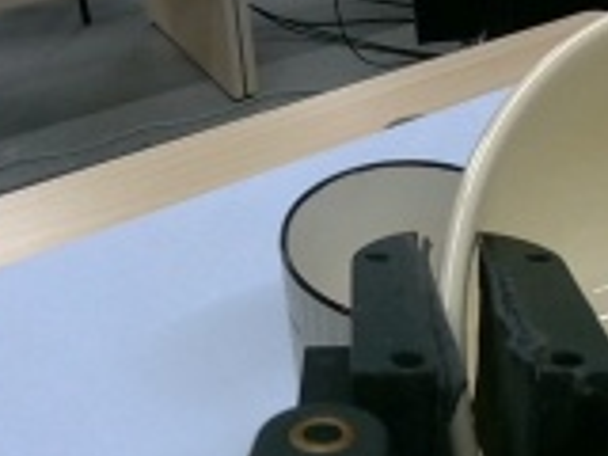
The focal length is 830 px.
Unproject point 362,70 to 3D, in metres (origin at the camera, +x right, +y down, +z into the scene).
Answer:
(0.148, -0.387, 2.026)

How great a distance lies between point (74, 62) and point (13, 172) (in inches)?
19.94

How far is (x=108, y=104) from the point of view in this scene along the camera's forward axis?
197.9 centimetres

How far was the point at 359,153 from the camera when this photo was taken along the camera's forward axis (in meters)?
0.485

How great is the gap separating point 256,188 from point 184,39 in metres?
1.759

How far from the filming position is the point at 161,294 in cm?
39.9

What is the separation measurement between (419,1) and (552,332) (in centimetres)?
172.0

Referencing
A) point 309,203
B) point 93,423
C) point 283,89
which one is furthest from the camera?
point 283,89

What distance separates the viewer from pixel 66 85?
2072mm

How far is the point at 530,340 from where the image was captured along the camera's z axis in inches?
3.08

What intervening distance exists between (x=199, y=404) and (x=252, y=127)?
0.256 metres

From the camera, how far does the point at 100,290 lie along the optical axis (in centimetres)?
40.5

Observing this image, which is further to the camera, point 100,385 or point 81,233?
point 81,233

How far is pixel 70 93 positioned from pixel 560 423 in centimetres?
207.4

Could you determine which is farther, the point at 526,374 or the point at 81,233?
the point at 81,233

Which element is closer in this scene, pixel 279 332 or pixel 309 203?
pixel 309 203

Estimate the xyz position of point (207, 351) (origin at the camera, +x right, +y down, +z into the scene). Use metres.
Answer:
(-0.042, 0.054, 0.367)

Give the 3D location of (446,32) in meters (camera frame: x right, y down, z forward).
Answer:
(0.309, -0.420, 1.758)

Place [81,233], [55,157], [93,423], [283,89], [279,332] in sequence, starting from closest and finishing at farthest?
[93,423], [279,332], [81,233], [55,157], [283,89]

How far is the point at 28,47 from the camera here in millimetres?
2252

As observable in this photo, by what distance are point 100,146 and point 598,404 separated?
183.1 centimetres

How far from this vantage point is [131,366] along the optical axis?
362 mm

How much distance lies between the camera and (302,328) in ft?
0.870
